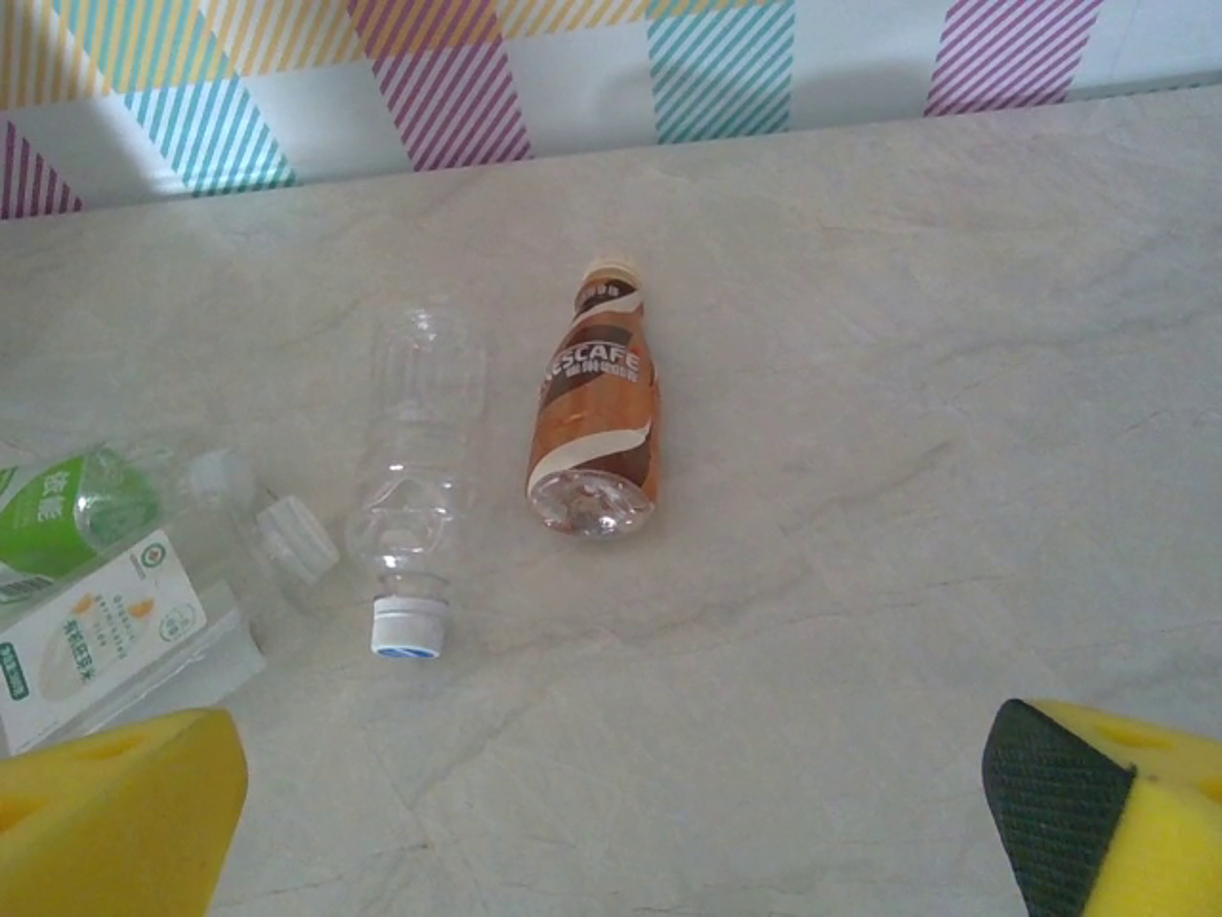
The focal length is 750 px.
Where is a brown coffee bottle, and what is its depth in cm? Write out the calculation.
Position in the image: (596, 430)
Edge pixels: (540, 397), (658, 402)
Span in pixels = sqrt((658 - 540)**2 + (402 - 397)**2) = 118 px
True span ~ 5.5 cm
Distance from the camera = focal length * true span / span in pixels = 750 * 5.5 / 118 = 35.0 cm
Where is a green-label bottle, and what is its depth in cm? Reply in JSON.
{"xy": [67, 507], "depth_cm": 34.9}
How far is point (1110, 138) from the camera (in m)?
0.446
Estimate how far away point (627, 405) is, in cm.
33.2
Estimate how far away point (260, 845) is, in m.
0.313
